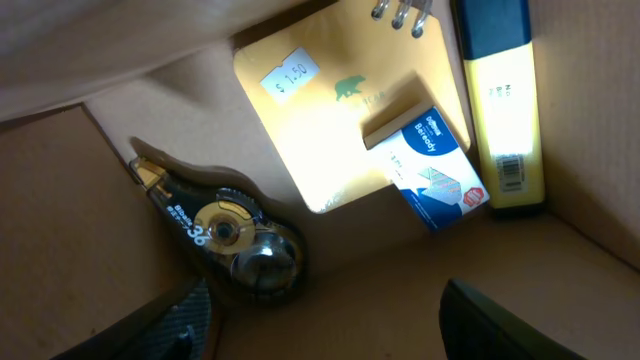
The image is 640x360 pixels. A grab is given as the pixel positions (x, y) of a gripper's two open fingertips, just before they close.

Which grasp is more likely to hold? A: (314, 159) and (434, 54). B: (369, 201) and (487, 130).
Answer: B

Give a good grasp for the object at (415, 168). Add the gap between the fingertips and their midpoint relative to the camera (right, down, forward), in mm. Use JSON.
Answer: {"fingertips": [[374, 199], [479, 129]], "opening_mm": 52, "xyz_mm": [43, -6, 137]}

